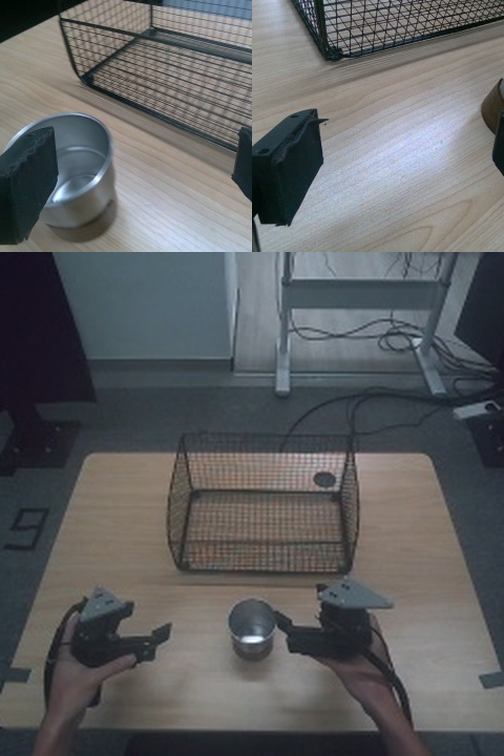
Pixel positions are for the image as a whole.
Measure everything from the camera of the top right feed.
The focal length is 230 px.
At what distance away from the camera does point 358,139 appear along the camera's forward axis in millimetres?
196

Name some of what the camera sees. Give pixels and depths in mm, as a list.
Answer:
- basket (408, 20): 289 mm

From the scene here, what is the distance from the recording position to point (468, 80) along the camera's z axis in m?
0.247

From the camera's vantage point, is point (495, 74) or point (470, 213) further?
point (495, 74)

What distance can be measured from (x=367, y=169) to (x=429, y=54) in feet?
0.526

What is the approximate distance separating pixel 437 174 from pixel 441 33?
0.186 metres

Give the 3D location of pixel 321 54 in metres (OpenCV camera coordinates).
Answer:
(-0.058, -0.076, 0.243)

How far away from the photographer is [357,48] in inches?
10.00

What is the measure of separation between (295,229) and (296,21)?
223 millimetres

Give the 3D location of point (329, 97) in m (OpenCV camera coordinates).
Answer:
(-0.045, -0.027, 0.216)

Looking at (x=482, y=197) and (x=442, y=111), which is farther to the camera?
(x=442, y=111)

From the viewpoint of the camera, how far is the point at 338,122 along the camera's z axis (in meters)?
0.202

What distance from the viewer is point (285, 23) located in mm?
264

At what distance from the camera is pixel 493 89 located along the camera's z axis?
0.682ft

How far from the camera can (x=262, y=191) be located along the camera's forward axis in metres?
0.071

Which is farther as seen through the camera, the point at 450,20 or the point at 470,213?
the point at 450,20

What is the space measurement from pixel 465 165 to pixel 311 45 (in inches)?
7.81

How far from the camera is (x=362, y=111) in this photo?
21.1cm
